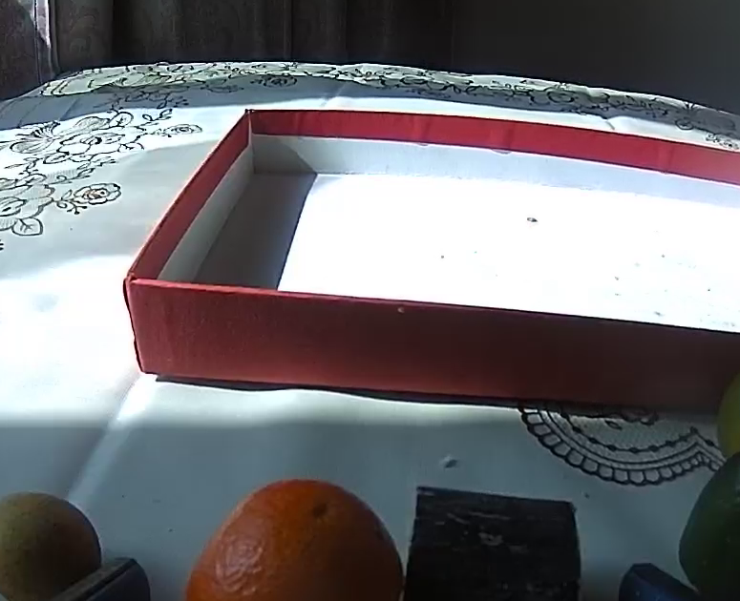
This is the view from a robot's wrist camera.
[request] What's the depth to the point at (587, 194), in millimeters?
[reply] roughly 350 mm
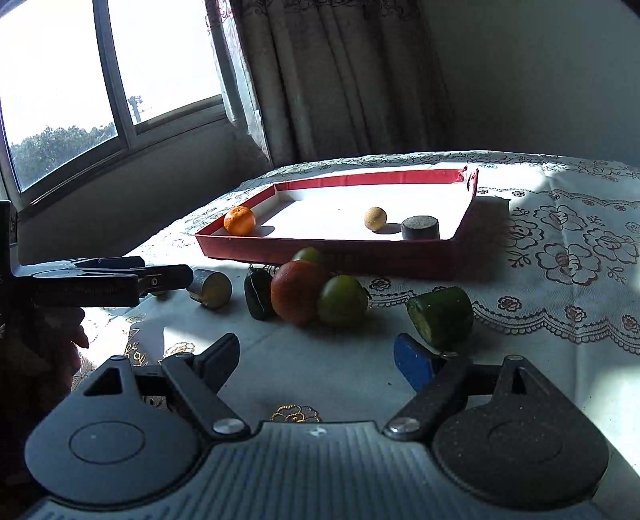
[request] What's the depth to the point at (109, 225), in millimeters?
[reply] roughly 827 mm
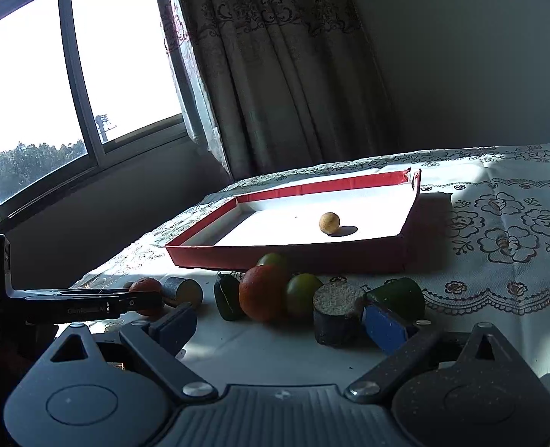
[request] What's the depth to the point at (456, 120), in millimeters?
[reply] roughly 985 mm
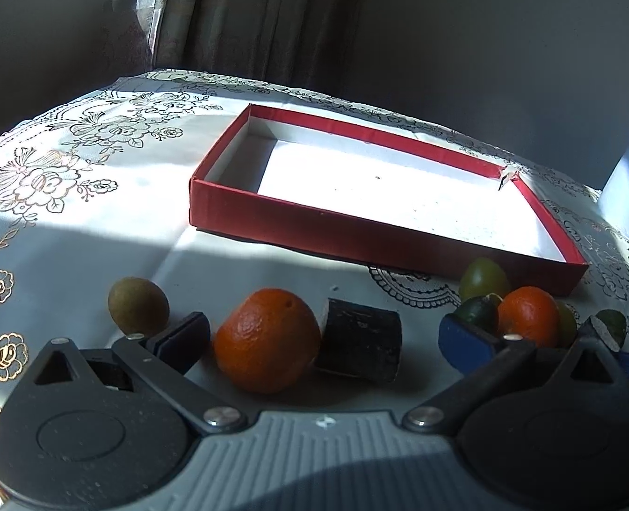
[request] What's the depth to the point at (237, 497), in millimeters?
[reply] roughly 40 mm
